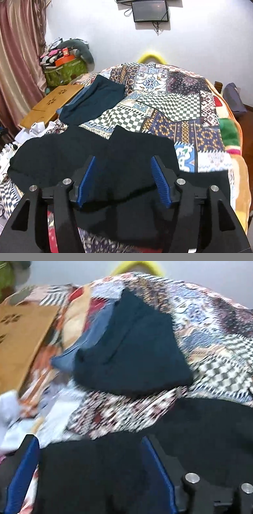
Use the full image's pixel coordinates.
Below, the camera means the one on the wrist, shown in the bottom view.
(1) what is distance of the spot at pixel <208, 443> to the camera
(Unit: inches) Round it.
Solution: 10 inches.
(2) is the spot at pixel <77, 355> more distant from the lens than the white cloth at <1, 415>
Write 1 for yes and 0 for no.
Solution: 1
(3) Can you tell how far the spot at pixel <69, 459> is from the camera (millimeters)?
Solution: 240 millimeters.
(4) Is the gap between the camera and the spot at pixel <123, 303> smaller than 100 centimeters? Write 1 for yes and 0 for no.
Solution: 1
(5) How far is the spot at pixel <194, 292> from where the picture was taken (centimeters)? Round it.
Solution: 75 centimeters.
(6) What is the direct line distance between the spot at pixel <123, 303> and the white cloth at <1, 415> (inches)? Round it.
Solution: 16 inches.
